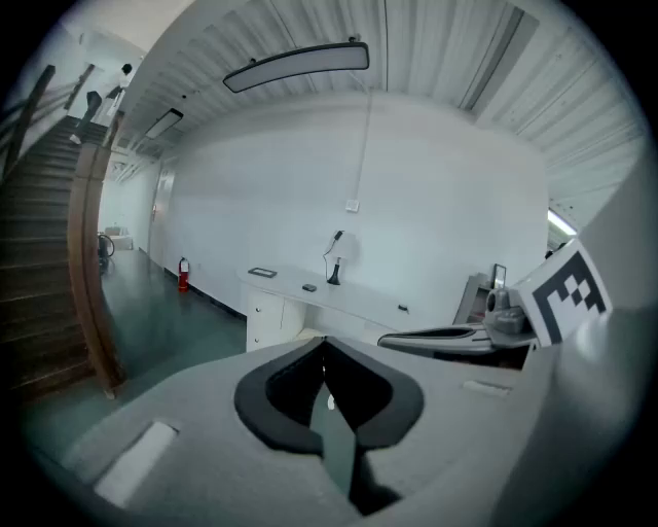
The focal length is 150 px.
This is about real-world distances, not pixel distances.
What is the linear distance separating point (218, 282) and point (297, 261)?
1084 millimetres

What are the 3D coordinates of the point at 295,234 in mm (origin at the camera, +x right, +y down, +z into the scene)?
(-265, -231, 1270)

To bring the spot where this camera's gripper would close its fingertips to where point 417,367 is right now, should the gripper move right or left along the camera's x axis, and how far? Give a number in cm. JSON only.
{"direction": "right", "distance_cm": 3.6}

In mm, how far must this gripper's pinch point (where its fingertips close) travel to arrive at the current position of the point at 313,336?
962

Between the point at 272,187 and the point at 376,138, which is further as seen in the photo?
the point at 272,187

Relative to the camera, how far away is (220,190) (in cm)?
149.7

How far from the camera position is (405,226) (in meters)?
1.037

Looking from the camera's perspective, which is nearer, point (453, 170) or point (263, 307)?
point (263, 307)

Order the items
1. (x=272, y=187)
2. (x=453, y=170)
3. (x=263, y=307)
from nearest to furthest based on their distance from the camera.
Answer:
(x=263, y=307) < (x=453, y=170) < (x=272, y=187)

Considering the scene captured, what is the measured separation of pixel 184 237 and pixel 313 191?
199.9 cm

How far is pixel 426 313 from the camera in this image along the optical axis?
1.019 m

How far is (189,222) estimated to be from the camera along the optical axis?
5.545 ft

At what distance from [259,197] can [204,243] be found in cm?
98.8

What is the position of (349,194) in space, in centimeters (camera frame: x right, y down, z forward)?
(16.7, -52.2, 113.2)

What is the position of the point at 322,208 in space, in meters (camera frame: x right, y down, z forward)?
(-0.040, -0.424, 1.195)

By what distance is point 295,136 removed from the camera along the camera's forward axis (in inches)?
47.95

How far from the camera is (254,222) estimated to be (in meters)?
1.382

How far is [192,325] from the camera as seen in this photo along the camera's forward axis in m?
1.193

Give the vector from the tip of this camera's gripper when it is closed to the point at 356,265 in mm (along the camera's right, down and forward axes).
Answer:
(209, -28, 1037)

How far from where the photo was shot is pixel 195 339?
3.450ft

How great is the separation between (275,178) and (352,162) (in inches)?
27.86

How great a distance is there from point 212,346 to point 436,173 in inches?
90.21

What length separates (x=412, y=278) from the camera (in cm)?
104.0

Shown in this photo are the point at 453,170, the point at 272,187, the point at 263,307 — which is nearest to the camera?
the point at 263,307

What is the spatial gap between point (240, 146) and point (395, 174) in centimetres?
169.7

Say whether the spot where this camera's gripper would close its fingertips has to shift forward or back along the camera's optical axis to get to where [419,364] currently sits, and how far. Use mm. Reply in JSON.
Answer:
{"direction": "back", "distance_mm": 47}
